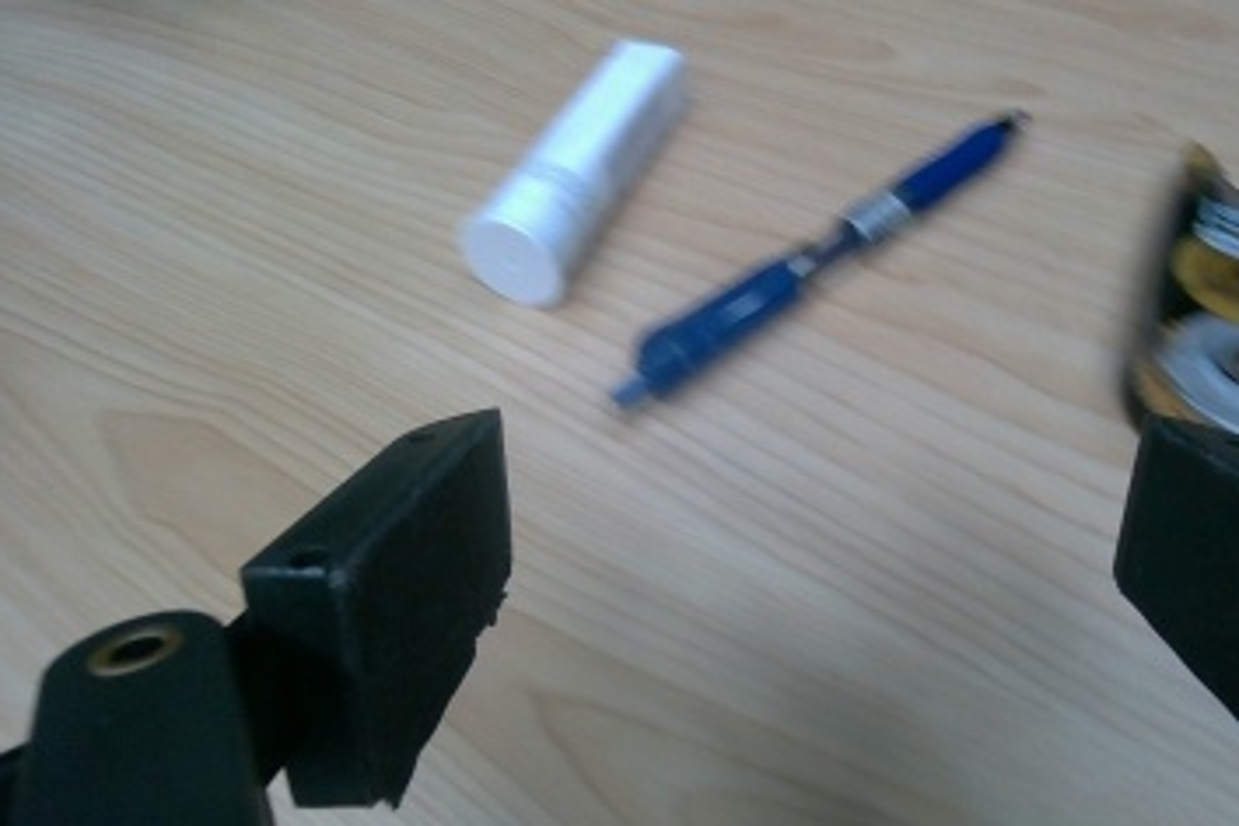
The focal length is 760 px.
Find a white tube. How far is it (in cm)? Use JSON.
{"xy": [575, 169], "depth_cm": 18.7}
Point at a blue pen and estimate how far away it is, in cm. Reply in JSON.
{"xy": [820, 260], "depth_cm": 18.6}
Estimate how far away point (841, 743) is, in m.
0.131
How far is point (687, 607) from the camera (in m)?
0.146
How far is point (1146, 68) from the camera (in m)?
0.242
